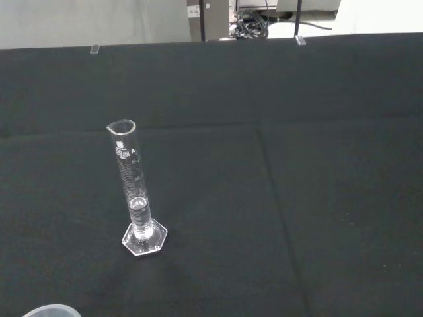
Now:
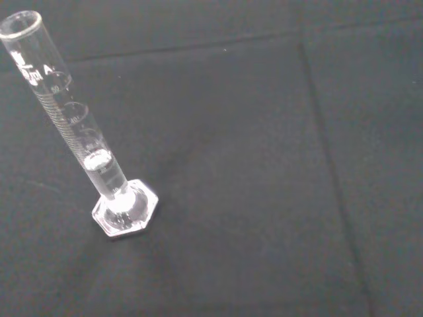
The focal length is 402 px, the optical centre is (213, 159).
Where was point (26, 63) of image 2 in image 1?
[123, 147]
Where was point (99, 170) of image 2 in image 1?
[140, 209]
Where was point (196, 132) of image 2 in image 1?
[189, 187]
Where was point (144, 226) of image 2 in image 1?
[159, 249]
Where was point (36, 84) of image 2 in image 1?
[124, 158]
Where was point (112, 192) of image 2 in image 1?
[143, 225]
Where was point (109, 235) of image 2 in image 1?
[135, 255]
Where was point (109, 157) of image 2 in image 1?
[146, 202]
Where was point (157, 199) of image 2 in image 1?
[167, 231]
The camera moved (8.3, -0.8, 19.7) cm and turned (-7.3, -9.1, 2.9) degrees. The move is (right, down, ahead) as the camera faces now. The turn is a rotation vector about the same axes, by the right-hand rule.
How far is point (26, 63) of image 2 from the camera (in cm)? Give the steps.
Same point in image 1: (123, 147)
Lens distortion: small
Without the rotation = (123, 147) rotated by (7.3, 9.1, -2.9) degrees = (186, 99)
Shift in x = 186 - 26 = 160 px
Pixels from centre = 186 - 213 = -27 px
Depth = (focal length · move right - pixels from centre · move ahead) / shift = (402 · 8.3 - (-27) · 19.7) / 160 = (3336.6 - (-531.9)) / 160 = 3868.5 / 160 = 24.2 cm
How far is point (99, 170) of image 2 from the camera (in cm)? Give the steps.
Same point in image 1: (140, 209)
Lens distortion: small
Without the rotation = (140, 209) rotated by (7.3, 9.1, -2.9) degrees = (206, 159)
Shift in x = 206 - 99 = 107 px
Pixels from centre = 206 - 213 = -7 px
Depth = (focal length · move right - pixels from centre · move ahead) / shift = (402 · 8.3 - (-7) · 19.7) / 107 = (3336.6 - (-137.9)) / 107 = 3474.5 / 107 = 32.5 cm
